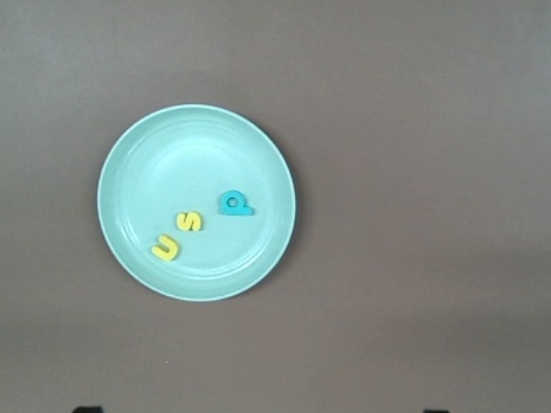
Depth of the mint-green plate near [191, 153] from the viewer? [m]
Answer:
0.548
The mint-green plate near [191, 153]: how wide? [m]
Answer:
0.197
